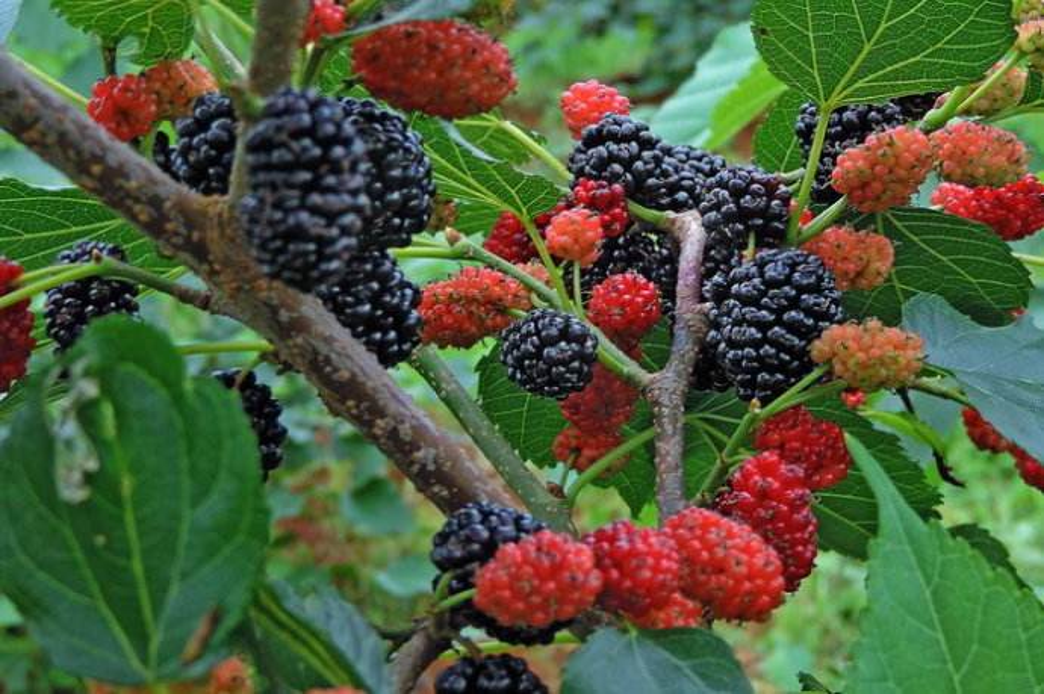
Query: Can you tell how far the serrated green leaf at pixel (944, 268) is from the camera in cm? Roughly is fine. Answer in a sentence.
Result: Measured from the camera, the serrated green leaf at pixel (944, 268) is 36 cm away.
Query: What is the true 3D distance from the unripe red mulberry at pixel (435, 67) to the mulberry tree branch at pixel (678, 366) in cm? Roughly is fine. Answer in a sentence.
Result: The straight-line distance between the unripe red mulberry at pixel (435, 67) and the mulberry tree branch at pixel (678, 366) is 7 cm.
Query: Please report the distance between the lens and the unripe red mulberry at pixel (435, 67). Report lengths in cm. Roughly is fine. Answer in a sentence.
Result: From the viewpoint of this photo, the unripe red mulberry at pixel (435, 67) is 29 cm away.
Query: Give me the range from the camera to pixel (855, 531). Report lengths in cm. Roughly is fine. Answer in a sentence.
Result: Along the camera's viewing axis, pixel (855, 531) is 37 cm out.
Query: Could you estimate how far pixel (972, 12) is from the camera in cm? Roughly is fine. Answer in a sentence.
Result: From where the picture was taken, pixel (972, 12) is about 33 cm away.
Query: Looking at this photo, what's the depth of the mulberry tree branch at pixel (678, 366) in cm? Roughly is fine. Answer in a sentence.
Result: Along the camera's viewing axis, the mulberry tree branch at pixel (678, 366) is 34 cm out.
